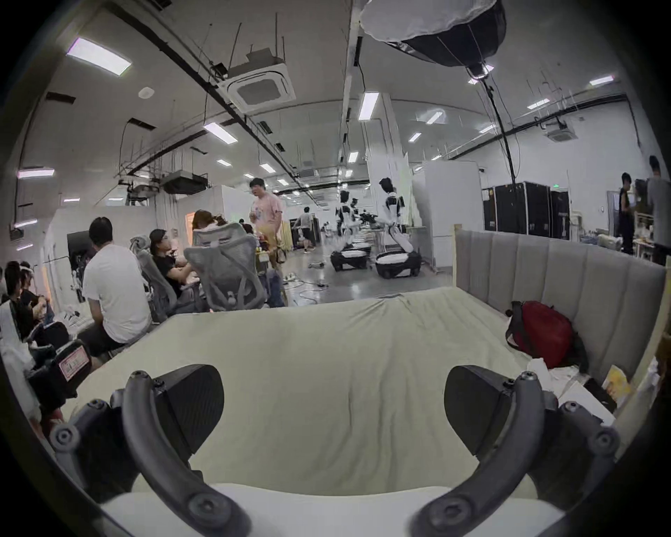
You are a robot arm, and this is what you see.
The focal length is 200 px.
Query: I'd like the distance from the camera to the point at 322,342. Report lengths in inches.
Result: 29 in
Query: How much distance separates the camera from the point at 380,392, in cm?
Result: 46 cm
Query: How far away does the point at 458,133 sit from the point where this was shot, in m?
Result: 5.64 m
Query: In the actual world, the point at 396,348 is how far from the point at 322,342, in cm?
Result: 28 cm
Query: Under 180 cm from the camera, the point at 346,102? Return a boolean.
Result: false
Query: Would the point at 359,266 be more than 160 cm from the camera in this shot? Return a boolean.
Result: true
